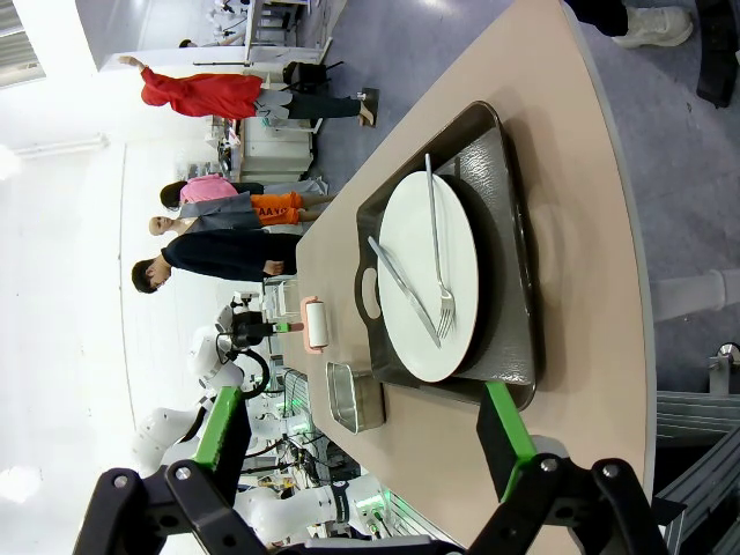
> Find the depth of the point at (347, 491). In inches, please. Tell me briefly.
Seen from the camera, the point at (347, 491) lies at a depth of 43.5 inches.
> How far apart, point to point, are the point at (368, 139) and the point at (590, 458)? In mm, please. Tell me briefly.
Measured point to point, the point at (368, 139) and the point at (590, 458) are 2787 millimeters apart.
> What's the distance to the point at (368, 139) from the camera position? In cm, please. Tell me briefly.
The depth of the point at (368, 139) is 282.1 centimeters.
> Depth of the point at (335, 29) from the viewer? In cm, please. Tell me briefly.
From the viewpoint of this photo, the point at (335, 29) is 329.4 centimeters away.
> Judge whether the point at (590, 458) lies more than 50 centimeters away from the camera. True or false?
false
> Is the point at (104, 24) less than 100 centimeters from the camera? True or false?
false
